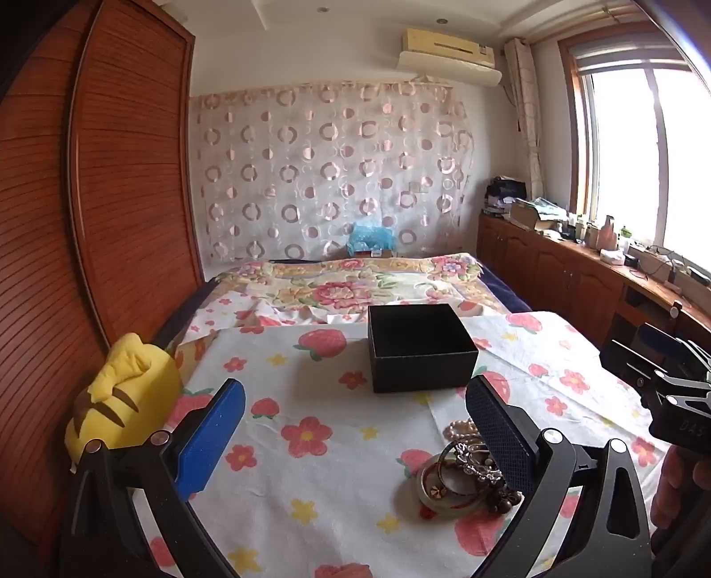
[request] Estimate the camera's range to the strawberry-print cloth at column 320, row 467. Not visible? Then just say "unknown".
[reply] 22 cm.
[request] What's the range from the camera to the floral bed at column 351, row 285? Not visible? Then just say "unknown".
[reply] 133 cm.
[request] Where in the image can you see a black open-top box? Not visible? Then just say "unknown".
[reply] column 420, row 347
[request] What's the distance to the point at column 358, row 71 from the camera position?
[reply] 168 cm.
